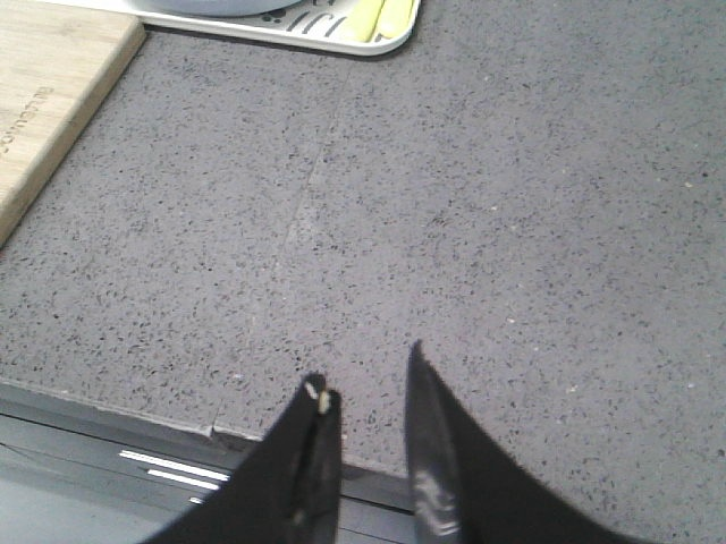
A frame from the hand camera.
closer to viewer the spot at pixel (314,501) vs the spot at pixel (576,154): the spot at pixel (314,501)
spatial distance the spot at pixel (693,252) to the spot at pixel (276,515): 31.8 centimetres
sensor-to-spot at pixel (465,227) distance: 32.4 centimetres
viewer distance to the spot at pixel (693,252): 31.4 centimetres
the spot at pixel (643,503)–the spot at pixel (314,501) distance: 22.4 centimetres
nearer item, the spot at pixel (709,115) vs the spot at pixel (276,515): the spot at pixel (276,515)
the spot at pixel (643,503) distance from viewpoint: 24.5 centimetres
